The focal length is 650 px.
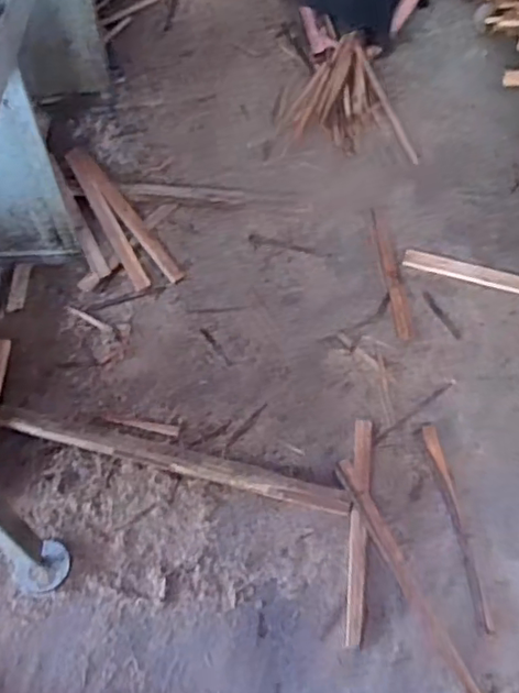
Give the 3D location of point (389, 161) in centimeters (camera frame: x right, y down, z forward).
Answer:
(42.7, -60.7, 216.4)

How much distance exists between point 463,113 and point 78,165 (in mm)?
1318

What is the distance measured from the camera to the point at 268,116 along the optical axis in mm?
2309

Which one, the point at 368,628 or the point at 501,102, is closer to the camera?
the point at 368,628

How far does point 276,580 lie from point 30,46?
1.667 meters

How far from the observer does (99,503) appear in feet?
4.964

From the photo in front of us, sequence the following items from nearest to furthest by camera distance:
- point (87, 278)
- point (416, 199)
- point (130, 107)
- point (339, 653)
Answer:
point (339, 653) < point (87, 278) < point (416, 199) < point (130, 107)

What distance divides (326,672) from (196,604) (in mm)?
304

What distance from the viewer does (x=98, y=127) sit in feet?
7.317

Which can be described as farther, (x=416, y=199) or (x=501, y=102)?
(x=501, y=102)

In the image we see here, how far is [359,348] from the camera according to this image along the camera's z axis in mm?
1773

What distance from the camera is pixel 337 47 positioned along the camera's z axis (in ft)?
7.510

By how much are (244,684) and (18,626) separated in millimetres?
498

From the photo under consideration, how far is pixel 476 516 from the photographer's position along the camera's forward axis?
1508 millimetres

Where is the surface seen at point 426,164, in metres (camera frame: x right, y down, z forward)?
(0.545, -0.595, 2.162)

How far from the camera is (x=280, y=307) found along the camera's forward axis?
6.060 feet

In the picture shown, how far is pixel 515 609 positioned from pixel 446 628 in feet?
0.495

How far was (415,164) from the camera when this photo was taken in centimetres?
216.2

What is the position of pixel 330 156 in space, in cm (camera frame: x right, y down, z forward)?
(23.0, -61.7, 214.3)

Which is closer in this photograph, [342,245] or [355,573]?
[355,573]

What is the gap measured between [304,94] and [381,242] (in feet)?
2.067

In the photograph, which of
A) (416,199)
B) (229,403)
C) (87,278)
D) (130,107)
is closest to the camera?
(229,403)

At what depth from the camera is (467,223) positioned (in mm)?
2004
